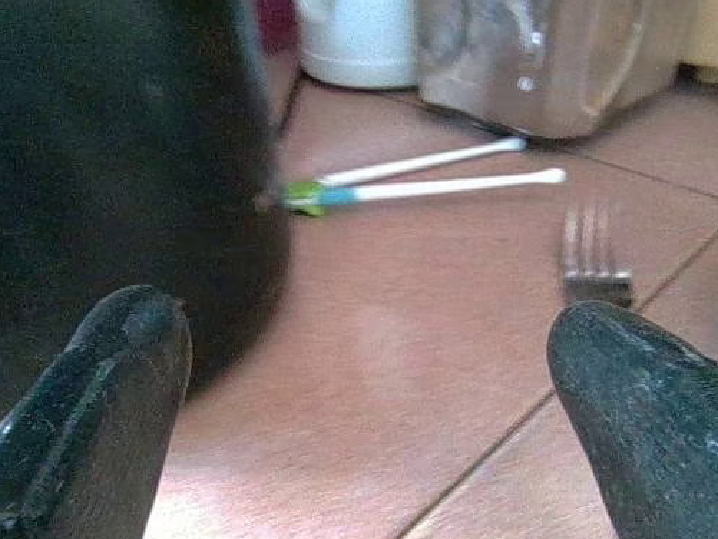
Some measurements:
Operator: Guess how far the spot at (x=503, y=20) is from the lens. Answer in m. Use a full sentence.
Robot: The camera is separated from the spot at (x=503, y=20) by 0.283 m.
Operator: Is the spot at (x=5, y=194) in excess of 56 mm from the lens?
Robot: yes
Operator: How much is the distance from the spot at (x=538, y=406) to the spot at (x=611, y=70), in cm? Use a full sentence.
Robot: The distance from the spot at (x=538, y=406) to the spot at (x=611, y=70) is 18.6 cm.
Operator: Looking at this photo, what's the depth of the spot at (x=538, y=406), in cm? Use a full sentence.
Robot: From where the picture was taken, the spot at (x=538, y=406) is about 17.9 cm away.
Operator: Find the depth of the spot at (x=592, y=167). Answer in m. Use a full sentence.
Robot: The range from the camera to the spot at (x=592, y=167) is 0.291 m.
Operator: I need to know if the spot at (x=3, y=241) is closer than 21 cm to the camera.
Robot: yes
